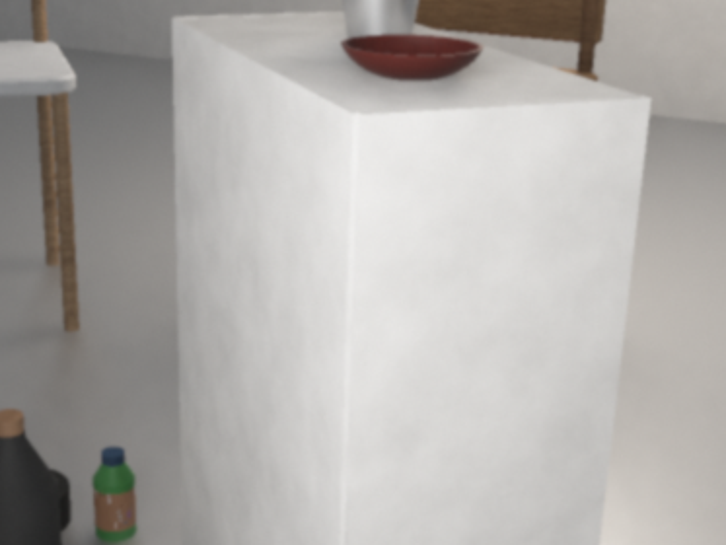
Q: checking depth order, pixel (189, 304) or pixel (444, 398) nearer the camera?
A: Pixel (444, 398).
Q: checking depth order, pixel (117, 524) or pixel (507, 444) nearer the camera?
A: Pixel (507, 444).
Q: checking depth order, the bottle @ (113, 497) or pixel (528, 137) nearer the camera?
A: Pixel (528, 137).
